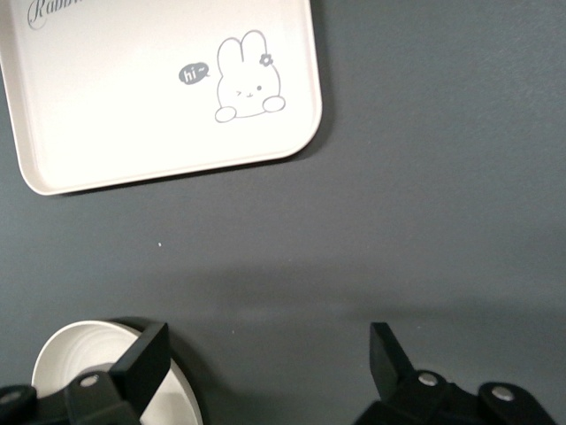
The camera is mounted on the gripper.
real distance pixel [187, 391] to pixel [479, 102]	315 mm
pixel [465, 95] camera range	220 mm
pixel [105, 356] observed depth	332 mm
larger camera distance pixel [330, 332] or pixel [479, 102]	Pixel [330, 332]
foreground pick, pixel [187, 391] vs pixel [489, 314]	Pixel [489, 314]
